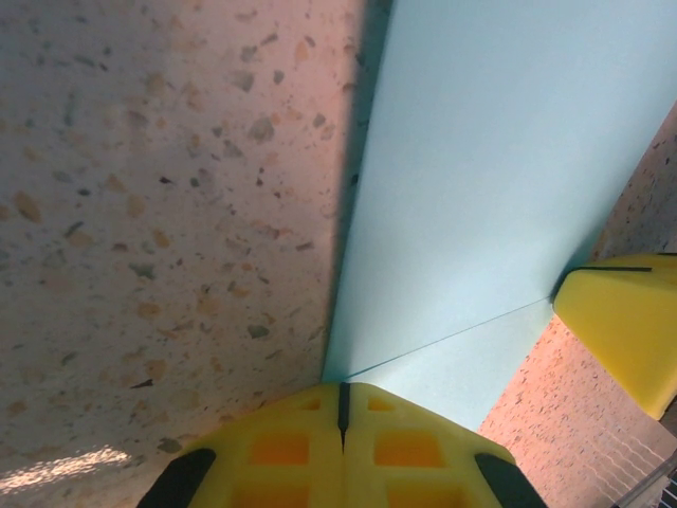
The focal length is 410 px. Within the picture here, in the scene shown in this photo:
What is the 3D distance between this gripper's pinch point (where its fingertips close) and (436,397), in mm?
38

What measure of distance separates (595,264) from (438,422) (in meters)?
0.092

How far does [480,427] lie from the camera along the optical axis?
0.481ft

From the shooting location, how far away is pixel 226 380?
7.5cm

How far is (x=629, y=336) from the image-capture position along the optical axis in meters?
0.109

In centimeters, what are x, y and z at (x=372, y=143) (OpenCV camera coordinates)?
(0.6, -1.8, 6.9)

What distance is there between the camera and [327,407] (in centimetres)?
7.7

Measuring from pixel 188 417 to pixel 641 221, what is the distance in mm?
155

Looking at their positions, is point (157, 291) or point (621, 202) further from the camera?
point (621, 202)

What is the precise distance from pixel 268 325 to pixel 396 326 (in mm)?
33

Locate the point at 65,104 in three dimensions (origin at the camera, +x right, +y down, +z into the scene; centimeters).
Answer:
(-3.0, -1.7, 4.5)

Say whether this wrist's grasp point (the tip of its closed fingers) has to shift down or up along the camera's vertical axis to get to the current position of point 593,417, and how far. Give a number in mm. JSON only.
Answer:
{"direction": "down", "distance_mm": 56}

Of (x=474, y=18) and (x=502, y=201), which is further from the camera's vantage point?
(x=502, y=201)

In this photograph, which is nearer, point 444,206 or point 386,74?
point 386,74

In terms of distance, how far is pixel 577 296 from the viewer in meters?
0.122

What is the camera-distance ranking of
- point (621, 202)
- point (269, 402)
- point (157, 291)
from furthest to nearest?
1. point (621, 202)
2. point (269, 402)
3. point (157, 291)

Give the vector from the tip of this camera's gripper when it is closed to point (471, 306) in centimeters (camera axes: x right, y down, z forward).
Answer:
(3.3, -2.0, 1.4)

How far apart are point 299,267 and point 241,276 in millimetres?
11

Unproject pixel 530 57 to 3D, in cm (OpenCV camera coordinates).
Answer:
(3.7, -3.8, 7.9)

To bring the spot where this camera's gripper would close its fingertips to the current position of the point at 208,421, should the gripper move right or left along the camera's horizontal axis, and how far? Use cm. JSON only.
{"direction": "left", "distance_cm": 2.6}

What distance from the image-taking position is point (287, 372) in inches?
3.23

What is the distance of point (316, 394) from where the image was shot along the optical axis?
8.3 centimetres

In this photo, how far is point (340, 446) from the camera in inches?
2.51

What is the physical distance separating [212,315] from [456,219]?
5.4 cm

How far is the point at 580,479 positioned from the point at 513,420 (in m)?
0.174

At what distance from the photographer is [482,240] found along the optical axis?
0.098 meters

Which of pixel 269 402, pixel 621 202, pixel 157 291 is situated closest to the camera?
pixel 157 291
